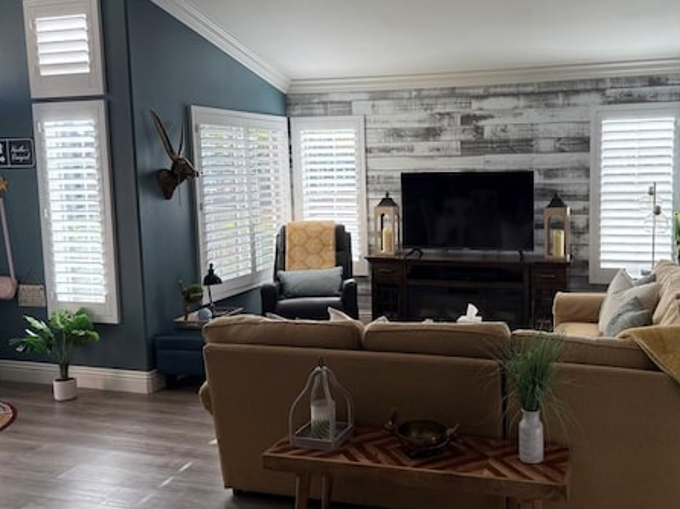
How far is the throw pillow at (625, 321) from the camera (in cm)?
341.8
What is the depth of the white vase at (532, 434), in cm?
245.5
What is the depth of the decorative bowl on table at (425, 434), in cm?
257.2
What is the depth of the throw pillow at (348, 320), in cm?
311.1
